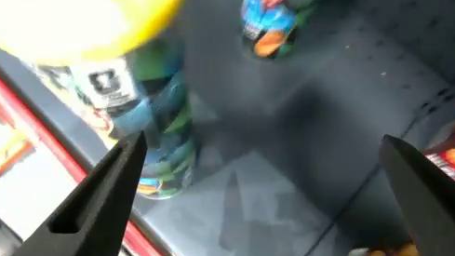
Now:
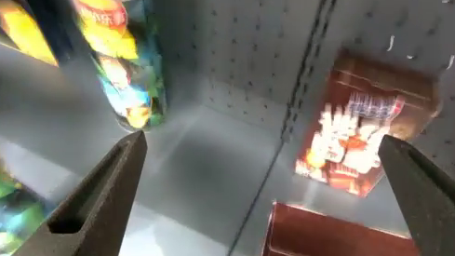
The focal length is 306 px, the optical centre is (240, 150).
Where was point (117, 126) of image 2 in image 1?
[238, 46]
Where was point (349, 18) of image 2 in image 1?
out of view
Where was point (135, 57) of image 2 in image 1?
out of view
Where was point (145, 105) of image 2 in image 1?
[283, 32]
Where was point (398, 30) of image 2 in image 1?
out of view
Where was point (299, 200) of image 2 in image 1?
hidden
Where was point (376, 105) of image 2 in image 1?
out of view
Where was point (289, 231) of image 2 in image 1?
out of view
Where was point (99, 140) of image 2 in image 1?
[216, 56]
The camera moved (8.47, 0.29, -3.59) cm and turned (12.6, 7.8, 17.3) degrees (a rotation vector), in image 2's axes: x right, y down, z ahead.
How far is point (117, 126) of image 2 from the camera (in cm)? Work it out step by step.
In image 1: (238, 46)
Lens distortion: small
With the camera's turn undone = (238, 46) rotated by (-12.6, -7.8, -17.3) degrees = (177, 126)
Shift in x = 177 - 117 = 60 px
Pixels from centre = 177 - 240 = -63 px
Depth = (focal length × move right - pixels from centre × move ahead) / shift = (306 × 8.47 - (-63) × (-3.59)) / 60 = (2591.82 - 226.17) / 60 = 2365.65 / 60 = 39.4 cm
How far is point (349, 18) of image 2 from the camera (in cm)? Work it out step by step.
In image 1: out of view, so can't triangulate
Estimated depth ≈ 25.5 cm
